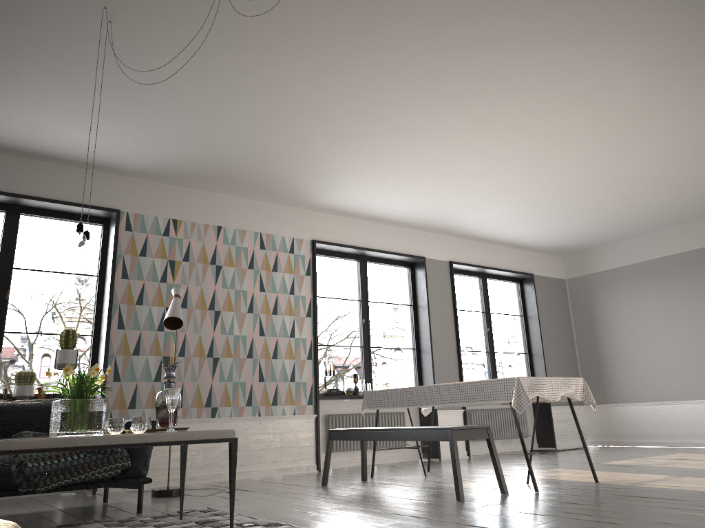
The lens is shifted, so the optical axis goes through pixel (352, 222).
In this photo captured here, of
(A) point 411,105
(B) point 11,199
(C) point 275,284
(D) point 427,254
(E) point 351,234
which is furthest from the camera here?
(D) point 427,254

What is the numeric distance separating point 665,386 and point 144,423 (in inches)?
308

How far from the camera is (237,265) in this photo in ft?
22.1

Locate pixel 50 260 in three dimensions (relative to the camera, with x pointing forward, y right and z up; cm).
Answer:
(3447, -1708, -218)

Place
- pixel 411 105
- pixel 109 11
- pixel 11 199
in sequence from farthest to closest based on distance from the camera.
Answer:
pixel 11 199 > pixel 411 105 > pixel 109 11

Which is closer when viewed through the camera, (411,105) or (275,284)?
(411,105)

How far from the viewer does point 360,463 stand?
727 cm

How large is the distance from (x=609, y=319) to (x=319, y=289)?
35816 millimetres

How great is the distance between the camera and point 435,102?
16.5ft

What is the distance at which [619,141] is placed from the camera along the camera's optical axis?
5.92 meters

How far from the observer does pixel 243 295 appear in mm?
6678

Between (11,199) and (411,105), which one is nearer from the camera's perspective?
(411,105)

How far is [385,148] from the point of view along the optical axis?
5863mm

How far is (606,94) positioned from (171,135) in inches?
147

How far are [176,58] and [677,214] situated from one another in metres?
6.97

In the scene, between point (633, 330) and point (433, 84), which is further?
point (633, 330)

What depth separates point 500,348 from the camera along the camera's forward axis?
5402 cm

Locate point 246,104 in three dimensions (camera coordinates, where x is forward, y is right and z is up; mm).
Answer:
(4948, -864, 957)

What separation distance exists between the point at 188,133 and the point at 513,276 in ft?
19.8

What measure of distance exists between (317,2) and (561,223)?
5.75m

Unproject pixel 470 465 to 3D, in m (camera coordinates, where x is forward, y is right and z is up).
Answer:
(6.71, 1.30, -2.68)

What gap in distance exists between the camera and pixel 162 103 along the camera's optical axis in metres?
4.88

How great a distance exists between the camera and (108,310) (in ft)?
19.0
